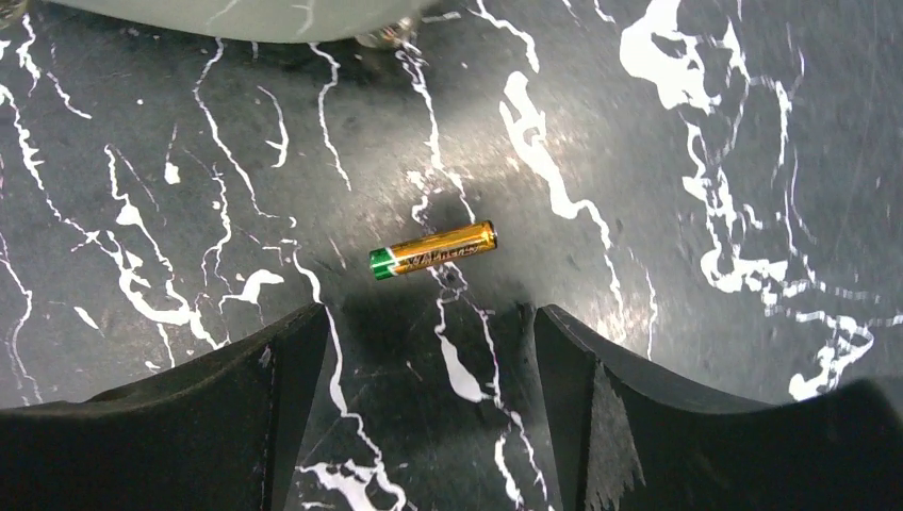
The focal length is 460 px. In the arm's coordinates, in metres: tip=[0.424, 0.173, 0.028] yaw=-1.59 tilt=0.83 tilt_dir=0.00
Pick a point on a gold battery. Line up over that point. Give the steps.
Gold battery: at (396, 260)
Where the gripper would land: (430, 308)
Error right in the image ≈ -0.011 m
Error up in the image ≈ 0.017 m
Image right, in the arm's axes = (cos(yaw), sin(yaw)) = (cos(-1.59), sin(-1.59)) = (-0.019, -1.000)
Image up, in the arm's axes = (-sin(yaw), cos(yaw)) = (1.000, -0.019)
Move = error right × image right + error up × image up = -0.011 × (-0.019, -1.000) + 0.017 × (1.000, -0.019) = (0.017, 0.011) m
Target = tip + move = (0.424, 0.173) + (0.017, 0.011) = (0.441, 0.184) m
Distance to move = √(0.017² + 0.011²) = 0.02025 m
Already lined up (within 0.02 m)? 0.02025 ≥ 0.02, so no
